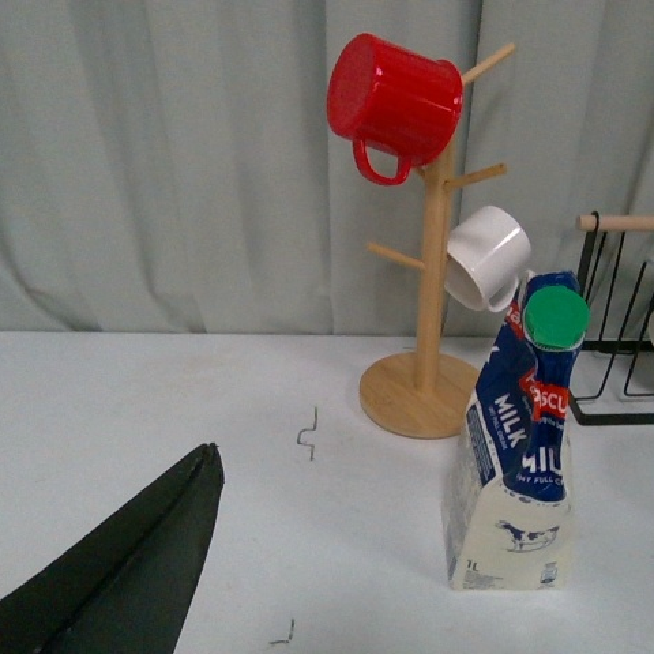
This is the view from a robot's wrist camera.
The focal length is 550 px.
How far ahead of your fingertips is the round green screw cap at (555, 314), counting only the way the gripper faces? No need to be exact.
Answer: 6 inches
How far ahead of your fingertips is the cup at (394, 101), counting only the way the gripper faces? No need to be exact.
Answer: 12 inches
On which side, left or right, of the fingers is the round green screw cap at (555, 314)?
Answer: right
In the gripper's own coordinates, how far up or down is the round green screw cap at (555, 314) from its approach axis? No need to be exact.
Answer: down by 2 inches
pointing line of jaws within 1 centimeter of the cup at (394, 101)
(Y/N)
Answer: N
